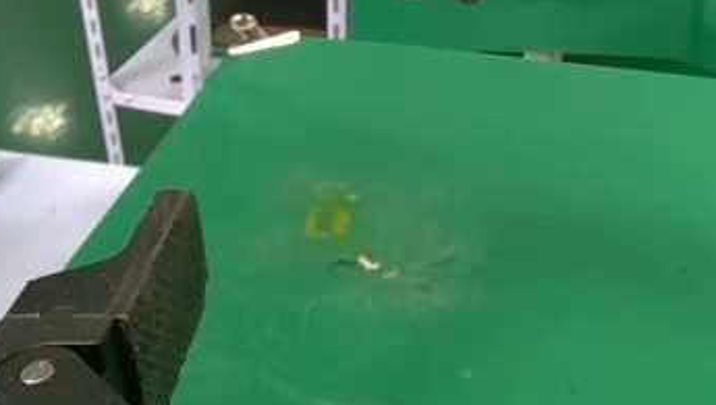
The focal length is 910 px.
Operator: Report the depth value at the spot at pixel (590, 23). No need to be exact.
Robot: ~1328 millimetres
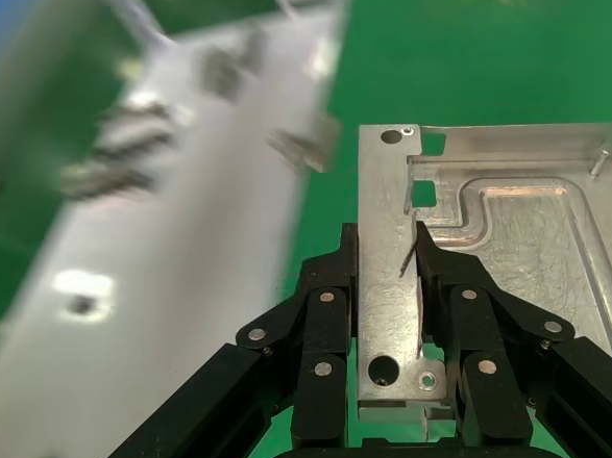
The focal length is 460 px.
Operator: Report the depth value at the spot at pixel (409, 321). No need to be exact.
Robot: ~134 millimetres
